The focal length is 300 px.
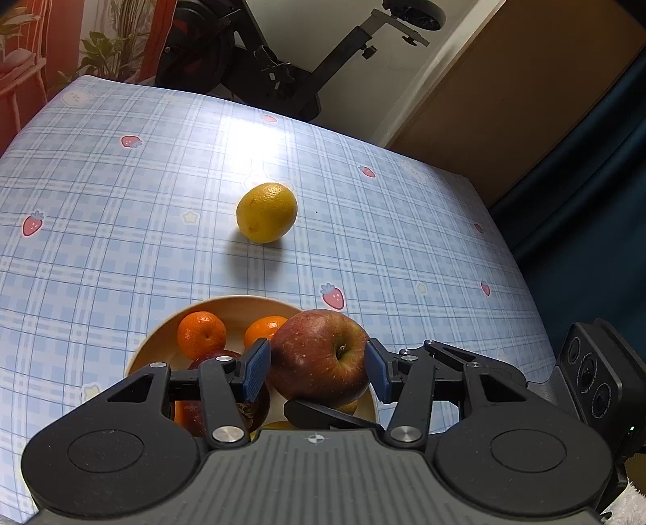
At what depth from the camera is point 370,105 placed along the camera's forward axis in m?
1.135

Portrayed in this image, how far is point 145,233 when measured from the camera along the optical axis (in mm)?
222

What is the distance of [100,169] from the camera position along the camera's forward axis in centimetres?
23.0

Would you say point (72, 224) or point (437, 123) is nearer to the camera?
point (72, 224)

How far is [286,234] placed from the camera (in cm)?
28.9

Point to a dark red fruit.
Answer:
[193,416]

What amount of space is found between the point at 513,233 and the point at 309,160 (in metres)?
0.589

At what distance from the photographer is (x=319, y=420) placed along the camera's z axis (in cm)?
11.7

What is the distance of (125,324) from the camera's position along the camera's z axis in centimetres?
17.9

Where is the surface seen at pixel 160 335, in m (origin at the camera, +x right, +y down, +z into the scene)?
(-0.100, 0.042, 0.170)

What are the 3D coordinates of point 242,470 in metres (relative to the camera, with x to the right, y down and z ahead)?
(-0.014, 0.039, 0.047)

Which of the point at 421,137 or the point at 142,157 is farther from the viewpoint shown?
the point at 421,137

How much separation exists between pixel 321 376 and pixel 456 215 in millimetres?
448

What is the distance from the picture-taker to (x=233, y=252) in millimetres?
252

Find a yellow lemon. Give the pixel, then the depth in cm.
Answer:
(267, 213), 24.2 cm

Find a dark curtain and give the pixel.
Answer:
(586, 202)

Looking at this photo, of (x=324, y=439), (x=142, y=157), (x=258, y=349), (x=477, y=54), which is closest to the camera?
(x=324, y=439)

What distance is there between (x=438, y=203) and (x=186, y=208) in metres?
0.390

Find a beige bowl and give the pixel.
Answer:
(242, 301)

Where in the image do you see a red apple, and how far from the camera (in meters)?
[315,355], 0.129 meters

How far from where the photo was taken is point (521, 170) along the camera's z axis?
588mm

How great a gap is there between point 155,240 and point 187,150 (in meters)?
0.130

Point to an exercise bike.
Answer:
(283, 73)
